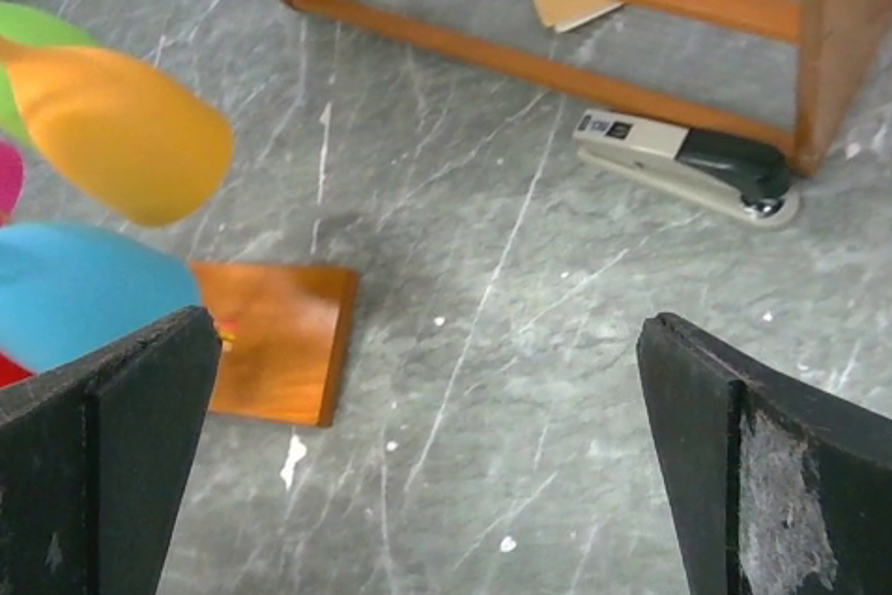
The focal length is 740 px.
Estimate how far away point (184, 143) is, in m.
0.400
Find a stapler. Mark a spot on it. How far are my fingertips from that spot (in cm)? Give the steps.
Where the fingertips would meet: at (439, 321), depth ≈ 14.9 cm
Stapler: at (687, 163), depth ≈ 46.1 cm
Ahead = object depth − fingertip depth = 46.1 − 14.9 = 31.2 cm
Right of the fingertips ≈ 14.8 cm
Down from the fingertips ≈ -6.3 cm
Total distance = √(ahead² + right² + down²) = √(31.2² + 14.8² + (-6.3)²) = 35.1 cm
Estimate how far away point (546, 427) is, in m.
0.483
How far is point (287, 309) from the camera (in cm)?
57.2
